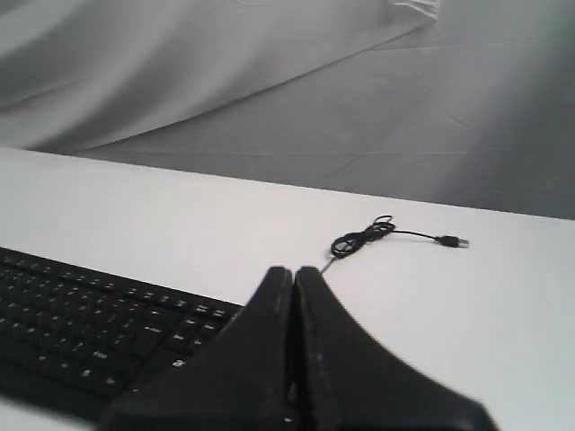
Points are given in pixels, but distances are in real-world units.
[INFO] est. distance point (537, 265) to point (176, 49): 0.85 m
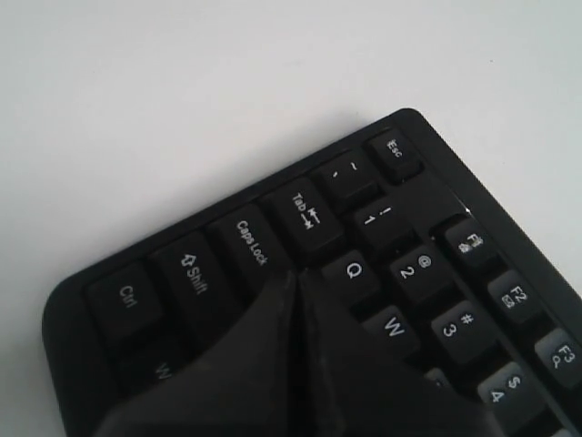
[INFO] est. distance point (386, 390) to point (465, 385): 0.07 m
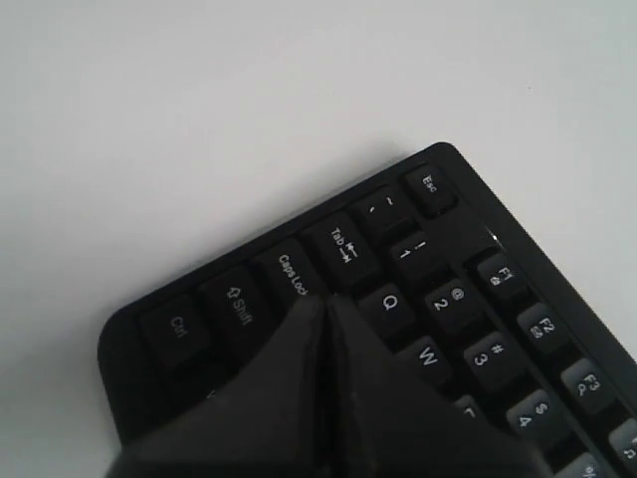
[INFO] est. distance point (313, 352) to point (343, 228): 0.08 m
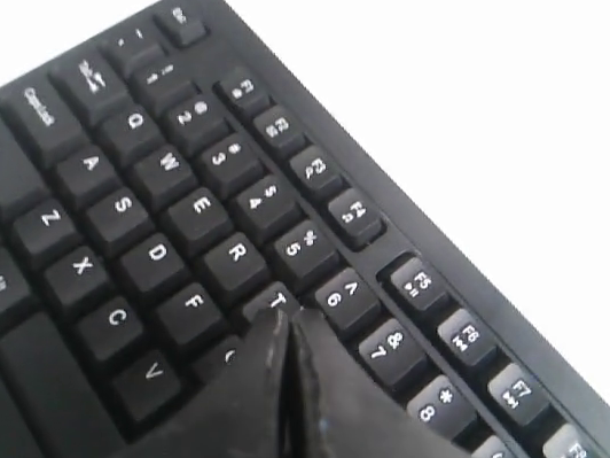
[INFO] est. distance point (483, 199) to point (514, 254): 0.02 m
